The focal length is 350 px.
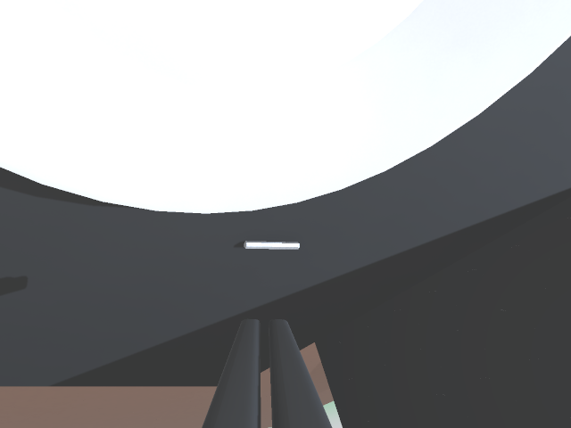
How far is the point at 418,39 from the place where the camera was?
0.130m

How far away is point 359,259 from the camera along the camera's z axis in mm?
263

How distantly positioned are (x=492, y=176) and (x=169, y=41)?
0.202m

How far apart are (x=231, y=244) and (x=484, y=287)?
1.355ft

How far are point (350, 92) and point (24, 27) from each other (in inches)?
4.26

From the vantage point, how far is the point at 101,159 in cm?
12.0

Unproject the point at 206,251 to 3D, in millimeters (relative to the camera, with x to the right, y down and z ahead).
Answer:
(-48, 22, 204)

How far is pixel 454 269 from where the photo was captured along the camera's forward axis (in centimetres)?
51.8

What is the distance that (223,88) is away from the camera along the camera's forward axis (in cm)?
12.5

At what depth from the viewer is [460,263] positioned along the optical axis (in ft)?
1.689

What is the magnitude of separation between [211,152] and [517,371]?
0.474 m

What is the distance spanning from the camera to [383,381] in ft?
1.760

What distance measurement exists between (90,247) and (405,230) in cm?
19.8

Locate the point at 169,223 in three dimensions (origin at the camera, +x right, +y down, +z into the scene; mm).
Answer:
(-61, 5, 177)

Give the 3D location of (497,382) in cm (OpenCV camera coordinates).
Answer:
(25.4, 20.3, 44.6)

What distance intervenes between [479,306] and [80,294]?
476mm

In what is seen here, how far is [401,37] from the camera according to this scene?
0.423 feet

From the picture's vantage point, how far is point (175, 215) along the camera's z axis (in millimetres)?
174
